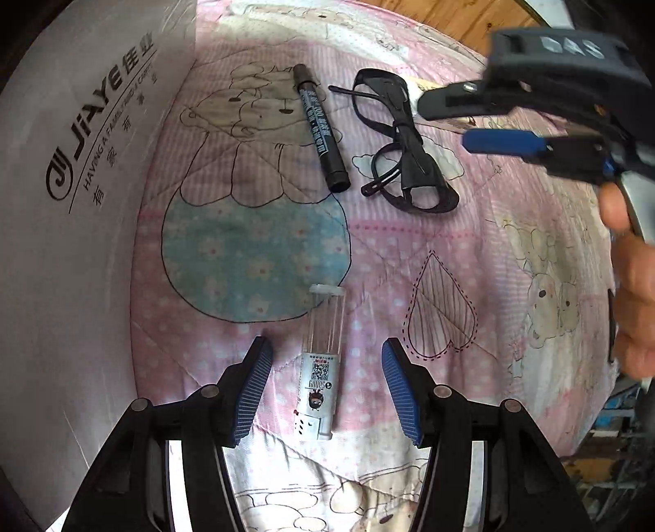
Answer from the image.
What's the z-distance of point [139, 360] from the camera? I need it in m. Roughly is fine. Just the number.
0.10
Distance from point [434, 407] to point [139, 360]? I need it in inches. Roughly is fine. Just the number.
5
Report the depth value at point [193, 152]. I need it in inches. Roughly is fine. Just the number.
5
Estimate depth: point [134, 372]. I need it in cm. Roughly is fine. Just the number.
10
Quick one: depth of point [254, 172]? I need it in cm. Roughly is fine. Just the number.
14
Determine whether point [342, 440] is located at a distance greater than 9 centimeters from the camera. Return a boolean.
true
